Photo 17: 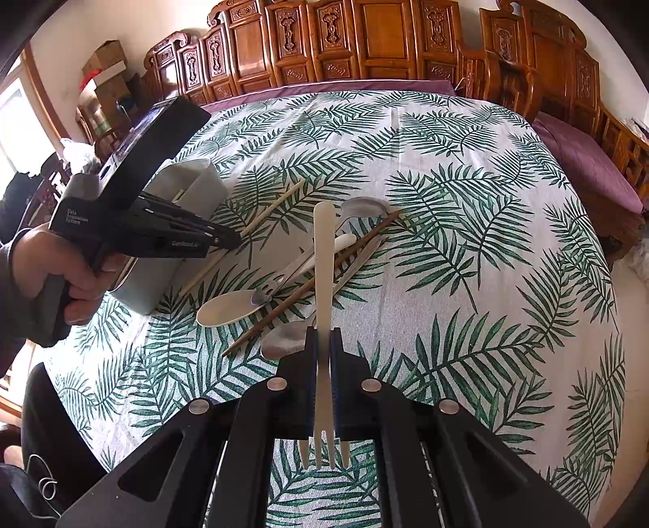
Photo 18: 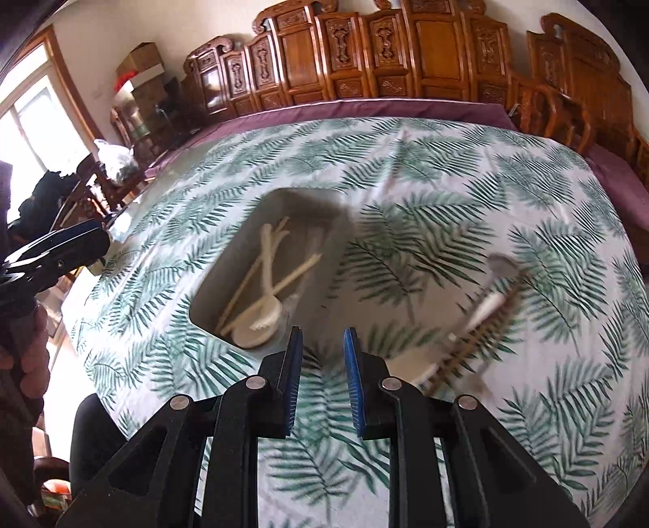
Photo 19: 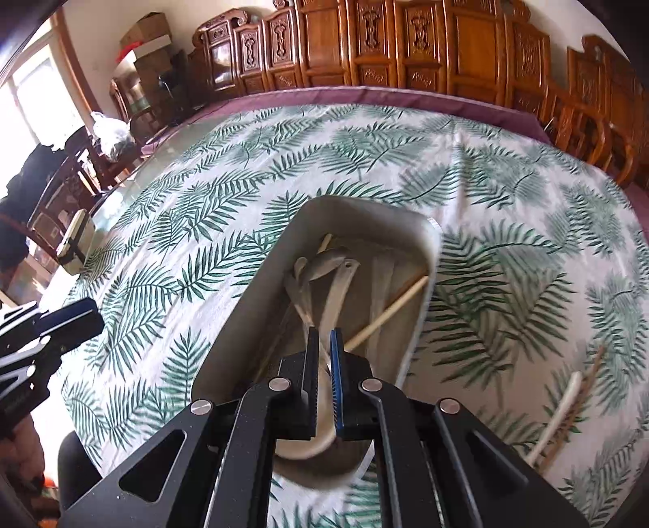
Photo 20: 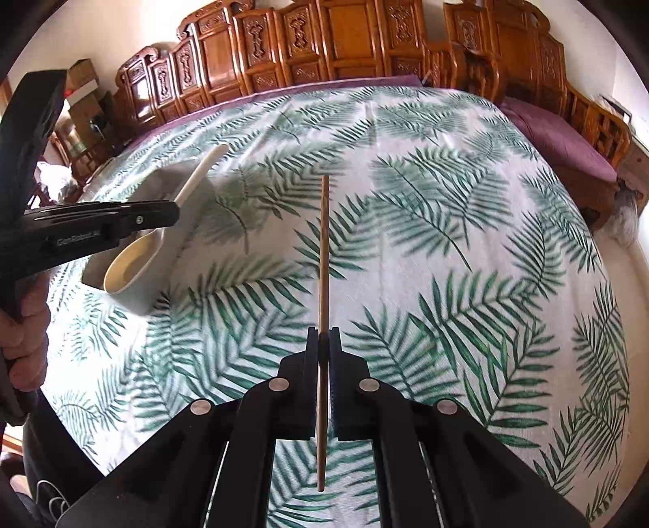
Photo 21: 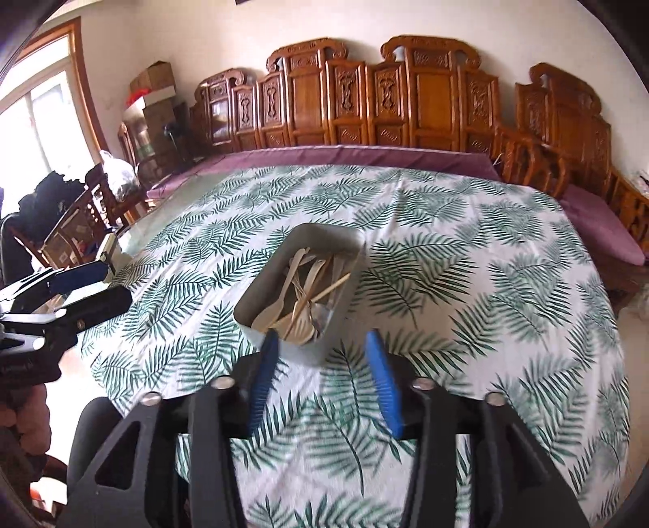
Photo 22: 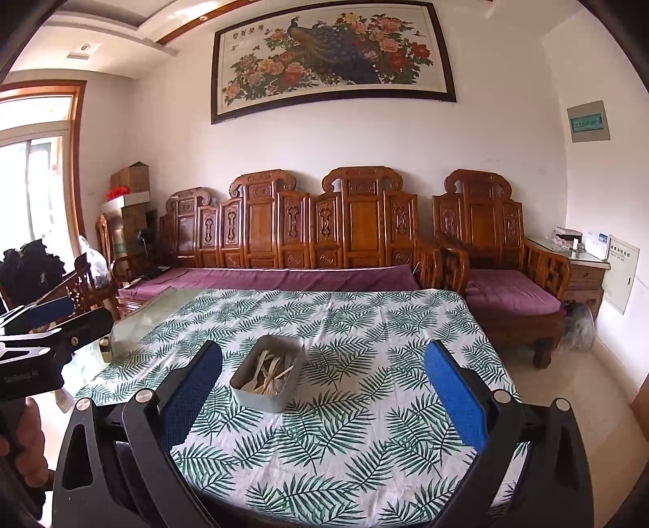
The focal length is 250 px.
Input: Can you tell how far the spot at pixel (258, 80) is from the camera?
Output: 139.9 centimeters
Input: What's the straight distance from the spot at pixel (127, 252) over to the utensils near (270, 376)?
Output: 192.7 centimeters
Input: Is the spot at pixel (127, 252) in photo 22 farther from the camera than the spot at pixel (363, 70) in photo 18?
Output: yes
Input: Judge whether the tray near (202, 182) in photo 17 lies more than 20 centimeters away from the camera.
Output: yes
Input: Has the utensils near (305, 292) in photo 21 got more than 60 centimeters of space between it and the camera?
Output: no
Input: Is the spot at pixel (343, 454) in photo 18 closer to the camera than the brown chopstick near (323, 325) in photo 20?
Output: no
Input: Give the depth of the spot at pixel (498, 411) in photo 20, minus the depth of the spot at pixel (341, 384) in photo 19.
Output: 4.2 centimeters
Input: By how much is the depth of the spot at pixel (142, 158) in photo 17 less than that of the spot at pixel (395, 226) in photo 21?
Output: 34.9 centimeters
